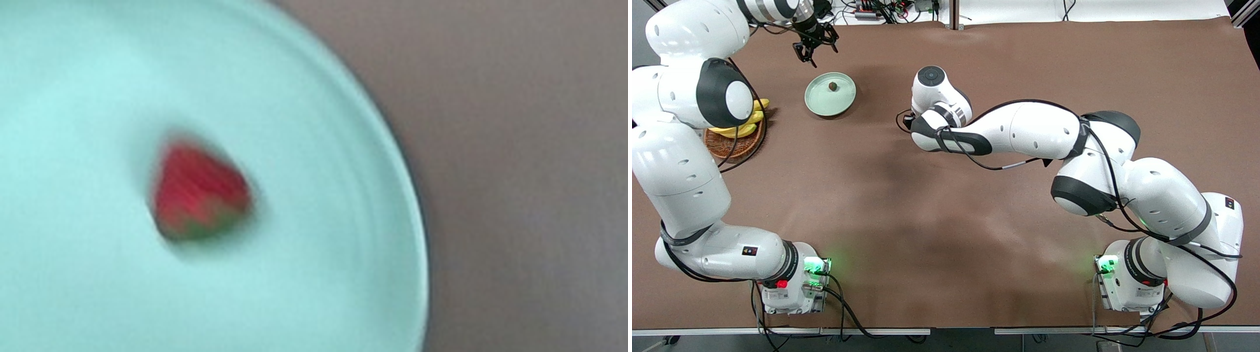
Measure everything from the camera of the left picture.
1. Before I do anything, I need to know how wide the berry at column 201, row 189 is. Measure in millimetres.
roughly 31 mm
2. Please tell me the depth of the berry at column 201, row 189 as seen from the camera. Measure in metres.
Approximately 0.281 m.
